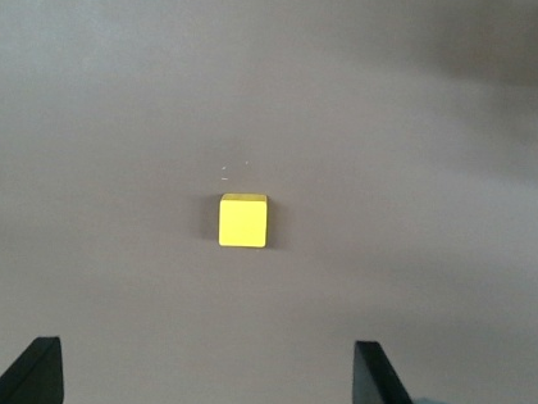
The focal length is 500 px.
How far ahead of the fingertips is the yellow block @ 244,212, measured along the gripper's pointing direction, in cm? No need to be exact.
36

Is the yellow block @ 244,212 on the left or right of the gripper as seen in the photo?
right

